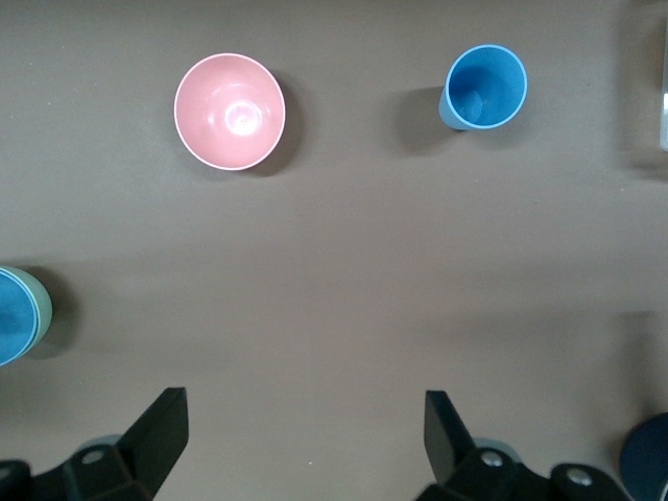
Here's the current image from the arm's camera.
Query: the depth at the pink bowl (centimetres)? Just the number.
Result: 52.7
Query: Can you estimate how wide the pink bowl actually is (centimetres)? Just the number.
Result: 13.5
